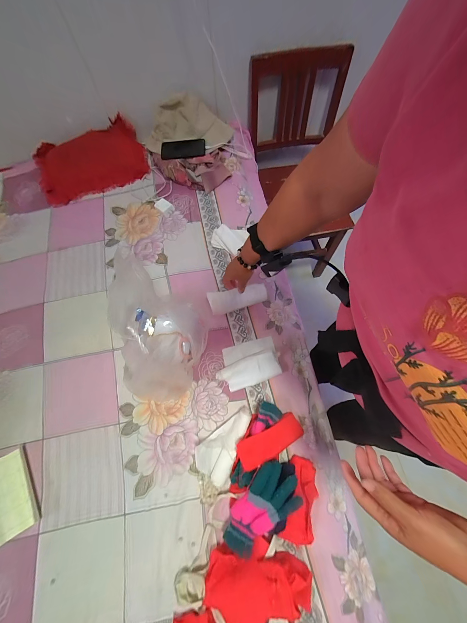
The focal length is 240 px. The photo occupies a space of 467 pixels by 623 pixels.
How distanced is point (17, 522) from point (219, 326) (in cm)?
65.9

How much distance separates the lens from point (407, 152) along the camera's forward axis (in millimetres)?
175

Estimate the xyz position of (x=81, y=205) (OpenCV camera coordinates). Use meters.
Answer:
(-0.586, -0.409, 0.923)

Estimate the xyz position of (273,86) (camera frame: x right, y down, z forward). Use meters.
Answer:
(0.141, -0.798, 0.846)

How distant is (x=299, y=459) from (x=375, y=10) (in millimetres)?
1271

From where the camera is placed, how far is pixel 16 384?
0.68 metres

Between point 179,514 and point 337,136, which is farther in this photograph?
point 179,514

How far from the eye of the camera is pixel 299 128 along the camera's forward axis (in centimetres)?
96.9

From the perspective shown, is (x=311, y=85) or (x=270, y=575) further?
(x=311, y=85)

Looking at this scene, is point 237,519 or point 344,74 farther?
point 344,74

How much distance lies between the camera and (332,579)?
19.62 inches

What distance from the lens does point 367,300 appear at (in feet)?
0.75

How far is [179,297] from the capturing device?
0.71 meters

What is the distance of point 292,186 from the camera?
0.35 m

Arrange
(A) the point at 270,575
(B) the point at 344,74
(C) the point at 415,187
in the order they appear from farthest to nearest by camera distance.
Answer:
(B) the point at 344,74 → (A) the point at 270,575 → (C) the point at 415,187

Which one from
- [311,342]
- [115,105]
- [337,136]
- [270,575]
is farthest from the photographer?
[311,342]

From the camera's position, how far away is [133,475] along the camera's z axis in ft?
1.93

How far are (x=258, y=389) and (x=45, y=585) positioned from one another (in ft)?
2.06

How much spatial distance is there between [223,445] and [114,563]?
344mm

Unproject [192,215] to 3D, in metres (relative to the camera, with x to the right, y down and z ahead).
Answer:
(-0.151, -0.348, 0.871)

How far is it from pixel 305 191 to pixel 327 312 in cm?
108.4

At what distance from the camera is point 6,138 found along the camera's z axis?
89.2 cm

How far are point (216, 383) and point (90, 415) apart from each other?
352 millimetres
